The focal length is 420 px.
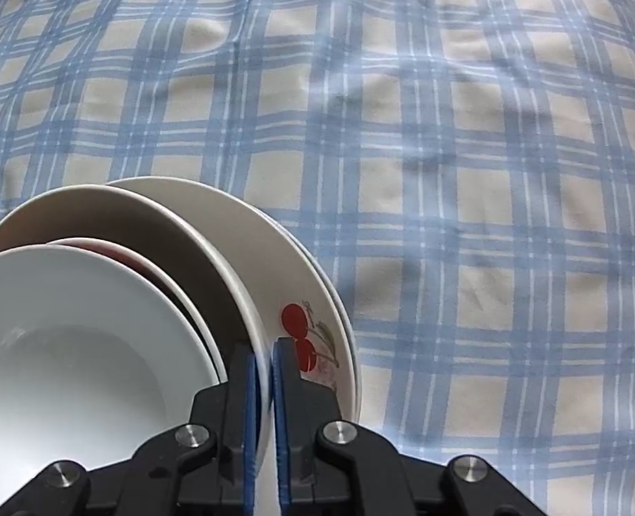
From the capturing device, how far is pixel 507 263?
0.619 ft

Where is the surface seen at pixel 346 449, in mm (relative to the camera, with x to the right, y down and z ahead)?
(7, 37, 77)

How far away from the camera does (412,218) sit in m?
0.20

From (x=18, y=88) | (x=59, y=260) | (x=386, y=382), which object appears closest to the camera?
(x=59, y=260)

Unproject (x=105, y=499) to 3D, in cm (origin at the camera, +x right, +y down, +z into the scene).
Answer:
(-3.7, 4.5, 6.2)

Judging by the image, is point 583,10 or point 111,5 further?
point 111,5

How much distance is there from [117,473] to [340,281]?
5.39 inches

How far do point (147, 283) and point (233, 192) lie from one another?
10.0 centimetres

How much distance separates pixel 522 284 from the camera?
0.19 m

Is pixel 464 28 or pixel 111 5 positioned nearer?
pixel 464 28

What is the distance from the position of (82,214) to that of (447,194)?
0.529 feet

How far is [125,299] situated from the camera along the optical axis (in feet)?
0.39

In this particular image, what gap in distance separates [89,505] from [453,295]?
16.7 cm

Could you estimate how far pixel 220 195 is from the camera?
16.9cm

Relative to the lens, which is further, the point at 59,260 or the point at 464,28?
the point at 464,28

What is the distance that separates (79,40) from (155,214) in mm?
213

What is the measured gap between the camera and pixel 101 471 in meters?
0.07

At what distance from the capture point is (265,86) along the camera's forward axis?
21.5cm

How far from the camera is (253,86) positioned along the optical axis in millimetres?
217

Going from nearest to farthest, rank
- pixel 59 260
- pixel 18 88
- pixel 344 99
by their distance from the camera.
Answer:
pixel 59 260 → pixel 344 99 → pixel 18 88

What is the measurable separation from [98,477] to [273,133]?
0.18m

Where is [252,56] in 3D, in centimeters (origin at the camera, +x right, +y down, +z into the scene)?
(-3.4, -11.4, 21.9)

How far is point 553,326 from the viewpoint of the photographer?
0.590ft
